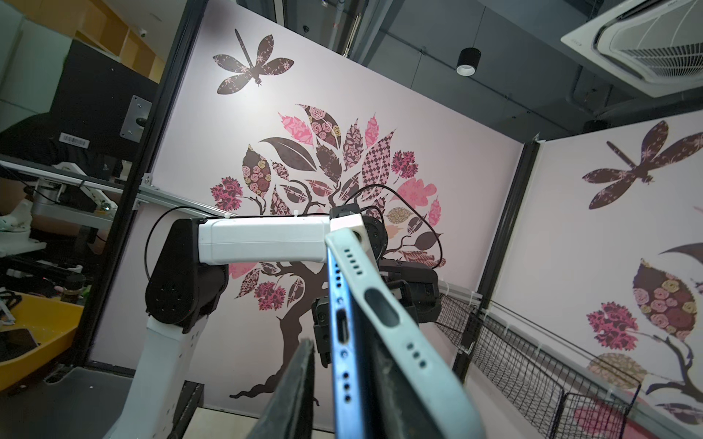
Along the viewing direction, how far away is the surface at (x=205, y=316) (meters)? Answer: 0.341 m
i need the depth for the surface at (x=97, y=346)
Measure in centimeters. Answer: 61.6 cm
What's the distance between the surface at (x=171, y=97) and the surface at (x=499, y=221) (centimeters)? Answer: 99.8 cm
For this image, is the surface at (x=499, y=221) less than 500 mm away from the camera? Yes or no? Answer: no
